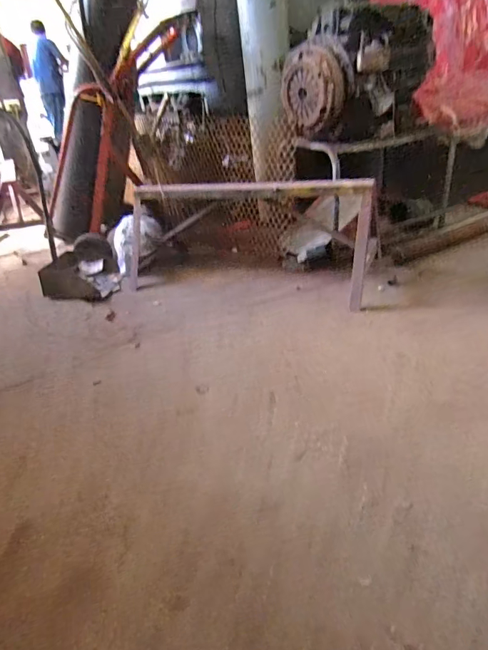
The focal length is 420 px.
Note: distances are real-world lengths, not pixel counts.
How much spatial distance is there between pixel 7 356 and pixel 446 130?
7.363 ft

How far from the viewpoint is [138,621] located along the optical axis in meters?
0.69

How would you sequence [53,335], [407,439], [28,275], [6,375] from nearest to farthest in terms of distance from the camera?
[407,439]
[6,375]
[53,335]
[28,275]

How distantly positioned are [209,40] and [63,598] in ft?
8.63

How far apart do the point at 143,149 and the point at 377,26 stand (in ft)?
4.25

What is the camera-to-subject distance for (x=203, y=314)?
5.679 ft

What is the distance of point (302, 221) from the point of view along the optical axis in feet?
6.41

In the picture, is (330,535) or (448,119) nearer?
(330,535)

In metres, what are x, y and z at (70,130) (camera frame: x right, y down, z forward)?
(-0.847, -0.948, 2.070)

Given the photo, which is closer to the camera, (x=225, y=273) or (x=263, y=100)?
(x=225, y=273)

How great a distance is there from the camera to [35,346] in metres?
1.61

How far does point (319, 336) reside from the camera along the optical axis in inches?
57.68

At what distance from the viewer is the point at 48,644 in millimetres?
664

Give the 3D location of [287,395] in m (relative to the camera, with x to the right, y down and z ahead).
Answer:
(0.123, 0.200, 1.208)

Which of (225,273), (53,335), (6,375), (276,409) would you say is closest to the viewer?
(276,409)

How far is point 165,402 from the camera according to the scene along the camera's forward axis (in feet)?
4.00

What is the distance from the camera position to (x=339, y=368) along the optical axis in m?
1.28

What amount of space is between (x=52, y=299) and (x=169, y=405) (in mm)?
1056

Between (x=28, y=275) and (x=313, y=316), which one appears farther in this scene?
(x=28, y=275)

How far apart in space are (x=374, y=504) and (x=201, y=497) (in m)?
0.35

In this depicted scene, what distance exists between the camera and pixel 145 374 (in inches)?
53.48

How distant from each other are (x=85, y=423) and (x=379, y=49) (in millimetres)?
1759

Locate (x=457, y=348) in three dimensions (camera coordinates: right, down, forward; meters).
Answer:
(0.631, 0.071, 1.253)
